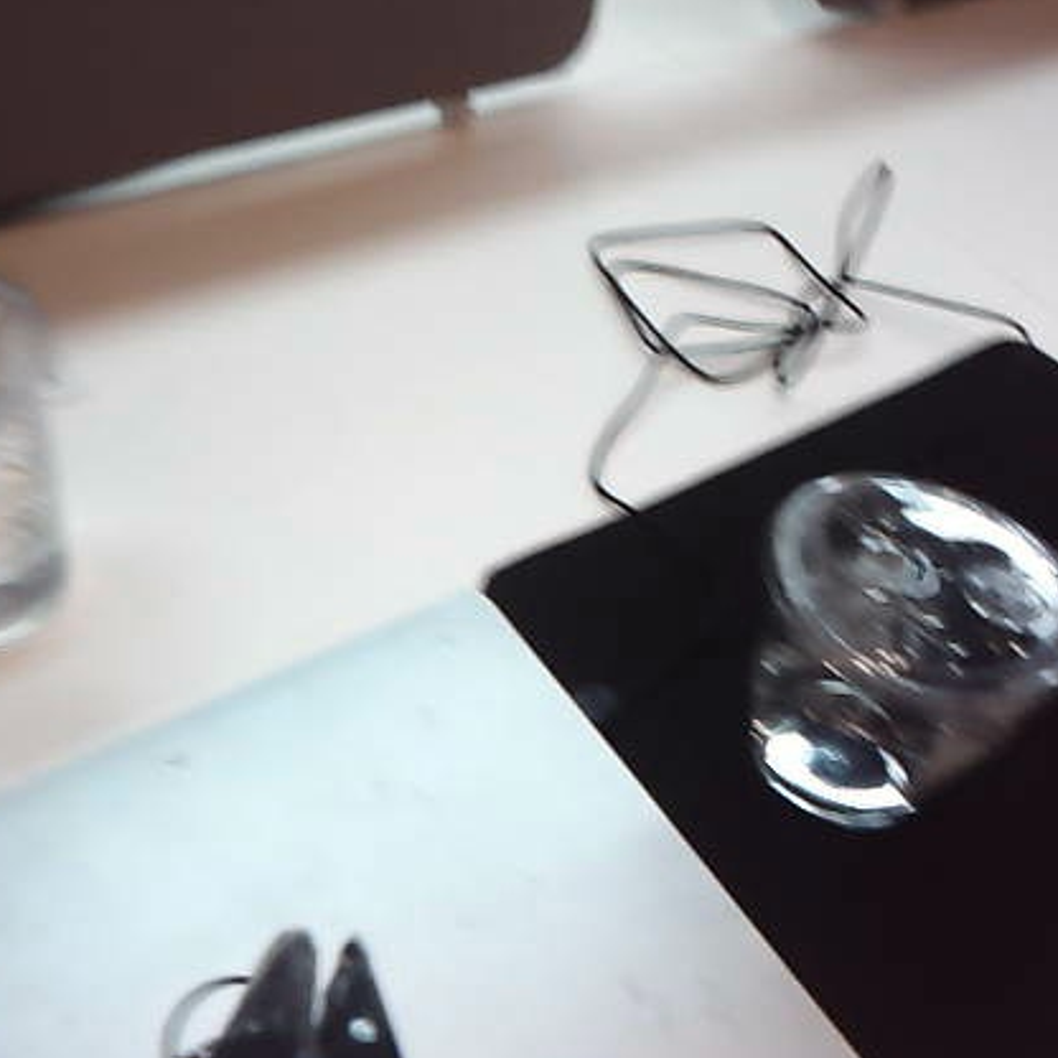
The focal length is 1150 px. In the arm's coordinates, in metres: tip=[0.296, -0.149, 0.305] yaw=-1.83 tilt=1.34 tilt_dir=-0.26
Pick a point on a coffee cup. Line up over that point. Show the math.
Coffee cup: at (909, 644)
Where the gripper would land: below the picture
Offset right in the picture ≈ 0.154 m
Offset up in the picture ≈ 0.193 m
Picture right, in the arm's axes = (cos(yaw), sin(yaw)) = (cos(-1.83), sin(-1.83)) = (-0.256, -0.967)
Picture up, in the arm's axes = (-sin(yaw), cos(yaw)) = (0.967, -0.256)
Move = offset right × picture right + offset up × picture up = 0.154 × (-0.256, -0.967) + 0.193 × (0.967, -0.256) = (0.147, -0.198) m
Target = tip + move = (0.296, -0.149) + (0.147, -0.198) = (0.443, -0.347) m
Length of the move = √(0.147² + (-0.198)²) = 0.247 m
Lined up to begin with (within 0.02 m)? 0.247 ≥ 0.02, so no
